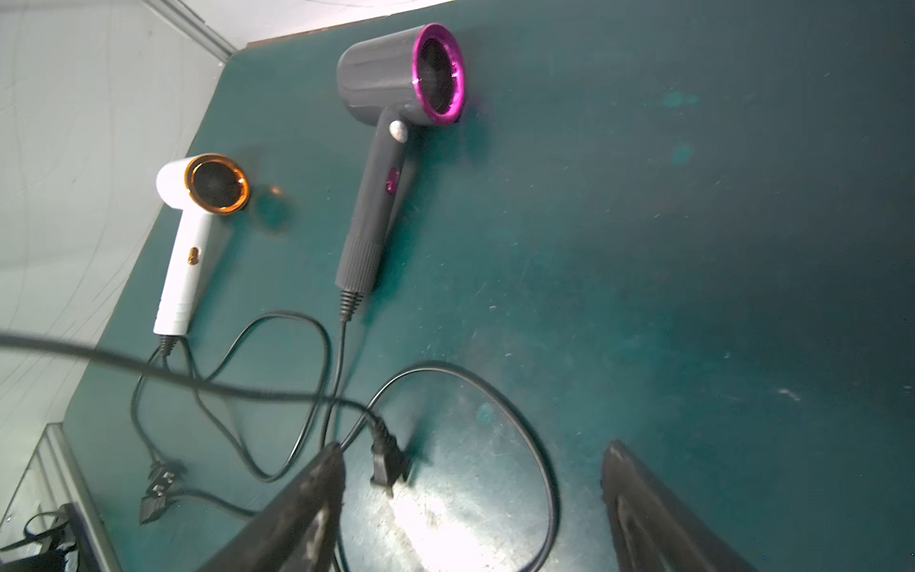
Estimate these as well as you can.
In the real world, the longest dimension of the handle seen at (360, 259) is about 0.168m.
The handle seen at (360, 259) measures 0.033m across.
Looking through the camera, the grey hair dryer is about 0.295m away.
